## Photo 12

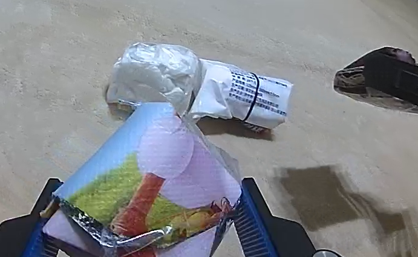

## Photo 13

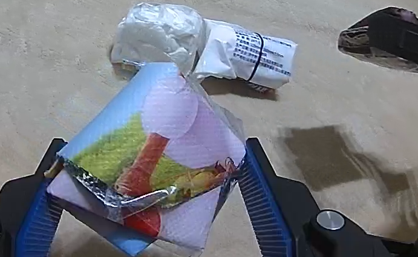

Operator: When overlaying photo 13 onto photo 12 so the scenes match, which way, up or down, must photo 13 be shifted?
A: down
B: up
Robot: A: down
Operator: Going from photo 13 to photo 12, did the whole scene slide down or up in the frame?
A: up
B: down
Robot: B: down
